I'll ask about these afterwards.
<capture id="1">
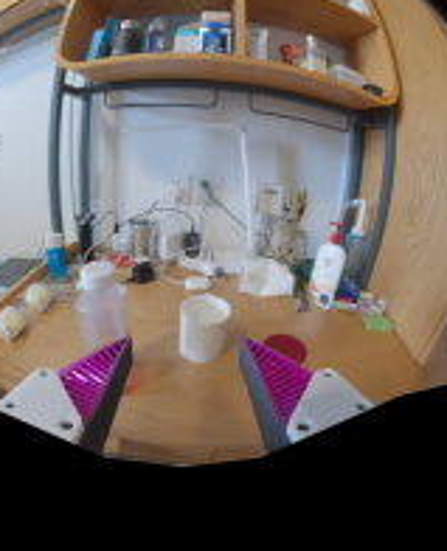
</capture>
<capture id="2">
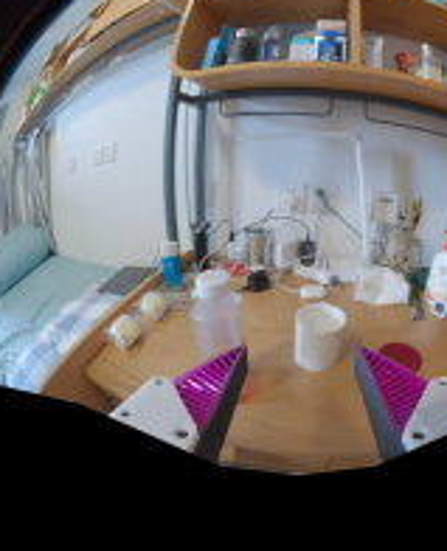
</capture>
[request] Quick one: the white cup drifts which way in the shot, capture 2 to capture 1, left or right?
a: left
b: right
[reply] a
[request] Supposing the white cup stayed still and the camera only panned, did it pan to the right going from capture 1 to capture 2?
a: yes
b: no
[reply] b
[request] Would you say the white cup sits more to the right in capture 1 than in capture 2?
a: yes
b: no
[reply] b
